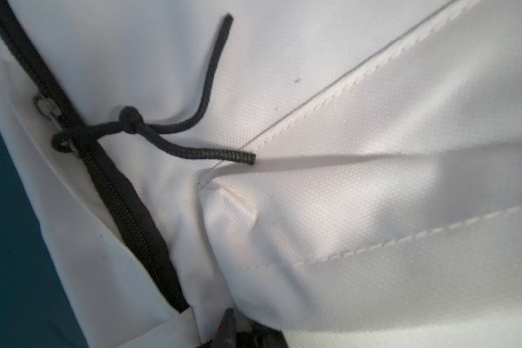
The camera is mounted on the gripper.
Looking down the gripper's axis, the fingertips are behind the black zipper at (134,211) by 16 mm.
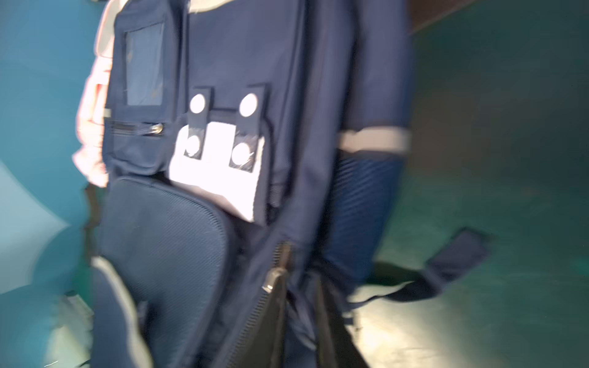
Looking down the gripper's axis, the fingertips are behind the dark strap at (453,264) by 70 mm.
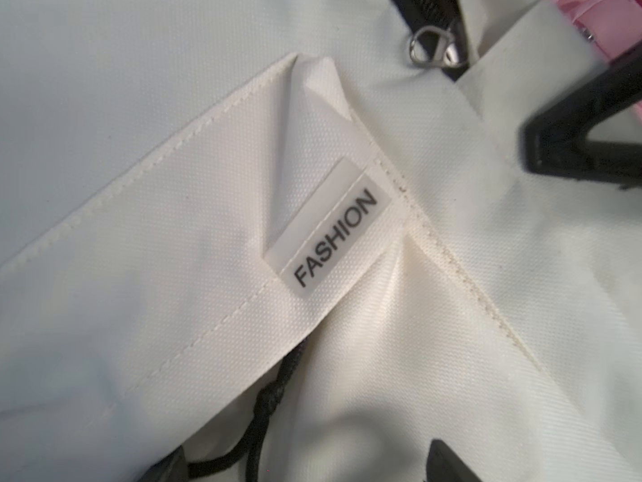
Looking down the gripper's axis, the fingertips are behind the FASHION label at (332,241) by 21 mm.
